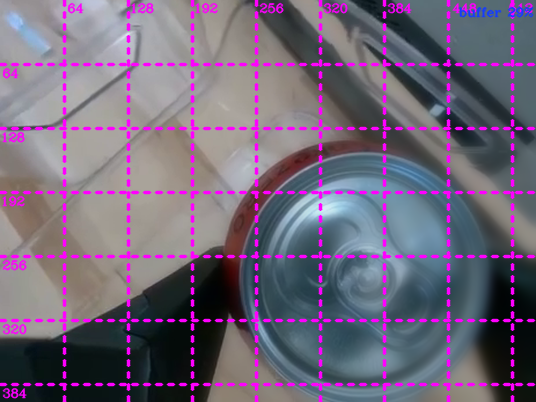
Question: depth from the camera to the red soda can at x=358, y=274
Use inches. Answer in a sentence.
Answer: The distance between the camera and the red soda can at x=358, y=274 comes out to 3.2 inches.

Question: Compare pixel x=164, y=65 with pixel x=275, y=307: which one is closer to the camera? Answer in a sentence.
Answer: From the camera's viewpoint, the closer of pixel x=164, y=65 and pixel x=275, y=307 is pixel x=275, y=307.

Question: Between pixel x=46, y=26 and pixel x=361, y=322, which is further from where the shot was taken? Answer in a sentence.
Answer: Between pixel x=361, y=322 and pixel x=46, y=26, the greater distance from the camera belongs to pixel x=46, y=26.

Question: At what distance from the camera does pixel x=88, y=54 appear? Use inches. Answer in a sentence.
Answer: Pixel x=88, y=54 sits 11.5 inches from the camera.

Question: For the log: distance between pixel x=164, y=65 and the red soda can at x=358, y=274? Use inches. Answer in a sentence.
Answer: Pixel x=164, y=65 and the red soda can at x=358, y=274 sit about 9.9 inches from each other.

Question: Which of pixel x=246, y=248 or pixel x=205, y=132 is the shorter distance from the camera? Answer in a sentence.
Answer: Between pixel x=246, y=248 and pixel x=205, y=132, the lens is nearest to pixel x=246, y=248.

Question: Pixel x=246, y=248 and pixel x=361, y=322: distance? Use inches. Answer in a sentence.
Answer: The estimated distance from pixel x=361, y=322 to pixel x=246, y=248 is 1.2 inches.

